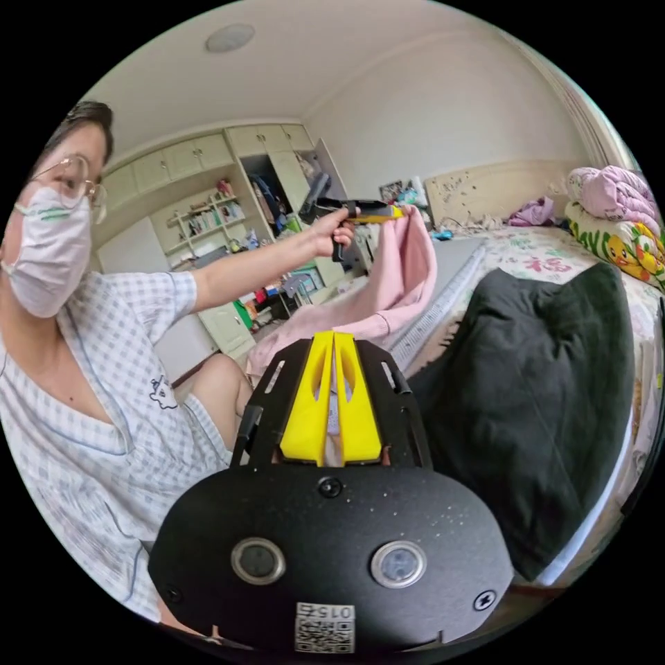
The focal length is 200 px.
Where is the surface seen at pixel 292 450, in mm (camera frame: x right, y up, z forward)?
(-14, -38, 60)

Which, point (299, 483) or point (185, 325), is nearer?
point (299, 483)

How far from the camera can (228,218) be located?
7.492ft

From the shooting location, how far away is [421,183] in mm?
1722

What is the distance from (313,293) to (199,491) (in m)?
2.937

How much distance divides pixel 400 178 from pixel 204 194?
2.728 m

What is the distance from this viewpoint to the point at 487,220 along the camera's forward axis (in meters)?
1.188

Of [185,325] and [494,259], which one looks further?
[185,325]

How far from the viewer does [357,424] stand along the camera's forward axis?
0.225 ft

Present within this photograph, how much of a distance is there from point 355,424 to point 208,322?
2.458 meters

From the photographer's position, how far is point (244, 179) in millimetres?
1897

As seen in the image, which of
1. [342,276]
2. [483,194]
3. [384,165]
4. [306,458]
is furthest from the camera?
[342,276]

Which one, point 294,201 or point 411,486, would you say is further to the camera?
point 294,201

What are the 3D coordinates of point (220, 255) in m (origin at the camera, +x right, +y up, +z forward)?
(-1.531, 1.150, 2.269)

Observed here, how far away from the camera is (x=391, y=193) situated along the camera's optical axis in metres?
2.079

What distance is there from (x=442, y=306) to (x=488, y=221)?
1532 mm

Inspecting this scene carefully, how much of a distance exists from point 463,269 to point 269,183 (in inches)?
110.54

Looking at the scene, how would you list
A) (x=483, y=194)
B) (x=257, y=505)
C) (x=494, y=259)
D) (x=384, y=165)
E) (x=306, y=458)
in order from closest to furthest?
(x=257, y=505), (x=306, y=458), (x=494, y=259), (x=483, y=194), (x=384, y=165)

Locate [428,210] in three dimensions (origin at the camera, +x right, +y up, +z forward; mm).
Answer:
(1092, 1487, 1827)

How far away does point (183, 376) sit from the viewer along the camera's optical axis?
8.094 feet

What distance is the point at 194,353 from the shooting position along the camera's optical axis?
99.91 inches

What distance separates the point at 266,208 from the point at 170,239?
4.650 feet

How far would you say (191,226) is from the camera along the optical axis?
6.557 ft
